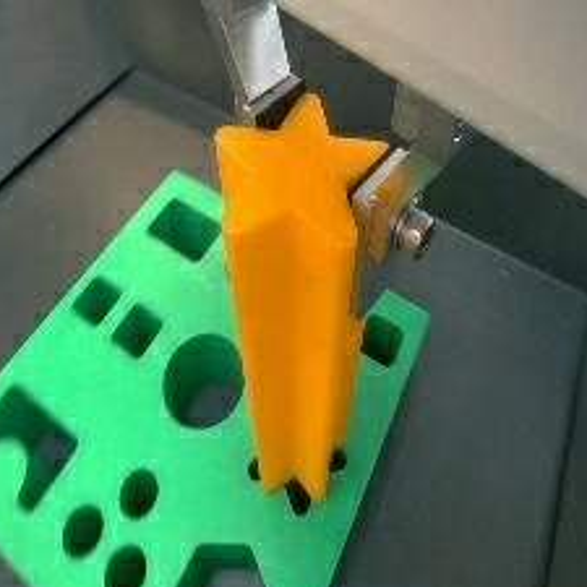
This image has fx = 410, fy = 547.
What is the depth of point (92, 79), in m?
0.468
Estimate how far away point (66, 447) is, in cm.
28.6
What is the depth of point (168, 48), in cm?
45.7
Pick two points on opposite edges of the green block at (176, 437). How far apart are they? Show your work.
Physical size ≈ 22.8 cm
Edges: (21, 349), (345, 534)
Size in pixels = √((345 − 21)² + (534 − 349)²) = 373 px
